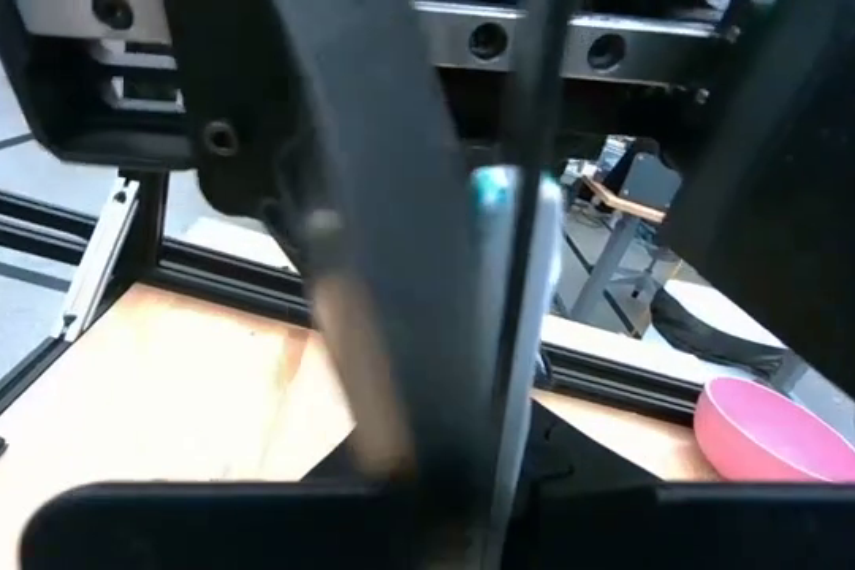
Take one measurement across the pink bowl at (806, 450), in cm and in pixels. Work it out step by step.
Actual span ≈ 14.6 cm
Opposite edges: (694, 429), (834, 431)
Span in pixels = √((834 − 694)² + (431 − 429)²) = 140 px
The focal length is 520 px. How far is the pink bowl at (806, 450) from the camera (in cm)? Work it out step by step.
Distance = focal length × actual span ÷ span in pixels = 520 × 14.6 ÷ 140 = 54.2 cm
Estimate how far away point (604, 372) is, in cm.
61.5
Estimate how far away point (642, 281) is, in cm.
289.4
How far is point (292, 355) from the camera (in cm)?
49.6
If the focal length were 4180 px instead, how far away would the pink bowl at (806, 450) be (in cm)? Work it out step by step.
Distance = focal length × actual span ÷ span in pixels = 4180 × 14.6 ÷ 140 = 435.9 cm
